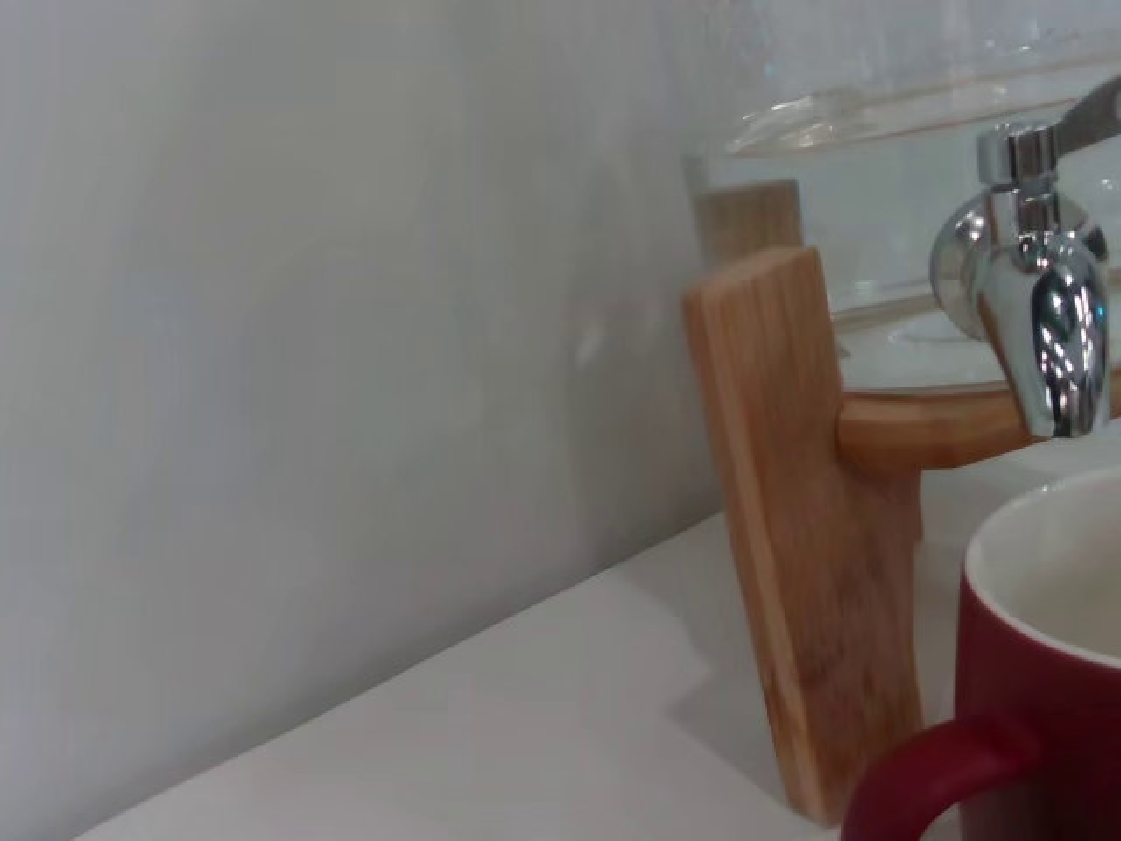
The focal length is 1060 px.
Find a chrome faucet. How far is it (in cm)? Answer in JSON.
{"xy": [1037, 318], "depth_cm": 19.3}
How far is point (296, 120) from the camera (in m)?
0.344
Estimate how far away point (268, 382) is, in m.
0.356
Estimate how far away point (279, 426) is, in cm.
36.1
